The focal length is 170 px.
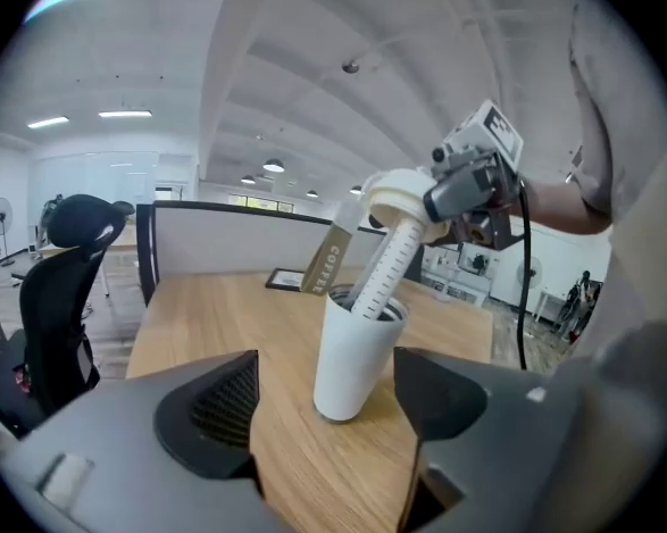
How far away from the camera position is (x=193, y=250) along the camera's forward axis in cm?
51.5

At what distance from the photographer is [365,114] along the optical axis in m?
3.041

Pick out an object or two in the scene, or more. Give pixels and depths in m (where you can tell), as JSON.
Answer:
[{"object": "brown paper tag", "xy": [328, 255]}, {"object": "long white ribbed tube", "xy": [386, 266], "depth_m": 0.136}, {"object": "white bottle", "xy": [352, 358], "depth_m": 0.146}]

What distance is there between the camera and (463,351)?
0.363 metres

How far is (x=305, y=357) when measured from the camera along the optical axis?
292 millimetres

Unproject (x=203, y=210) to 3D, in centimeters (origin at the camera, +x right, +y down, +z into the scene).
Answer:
(-45.3, -19.9, 50.0)

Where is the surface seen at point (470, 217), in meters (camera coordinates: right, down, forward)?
(0.154, -0.055, 0.160)

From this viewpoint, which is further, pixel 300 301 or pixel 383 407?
pixel 300 301

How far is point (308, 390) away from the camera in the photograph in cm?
22.4

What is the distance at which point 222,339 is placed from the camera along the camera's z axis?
28.2cm

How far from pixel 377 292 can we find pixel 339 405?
148 millimetres

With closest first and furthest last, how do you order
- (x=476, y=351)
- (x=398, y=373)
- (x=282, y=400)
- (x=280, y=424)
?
(x=398, y=373), (x=280, y=424), (x=282, y=400), (x=476, y=351)

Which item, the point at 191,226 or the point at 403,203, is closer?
the point at 403,203

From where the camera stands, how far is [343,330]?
0.144m

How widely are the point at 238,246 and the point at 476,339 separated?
0.901 m

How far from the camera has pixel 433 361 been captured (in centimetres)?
6.0

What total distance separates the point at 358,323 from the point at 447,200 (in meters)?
0.117

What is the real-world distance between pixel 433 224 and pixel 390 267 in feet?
0.169
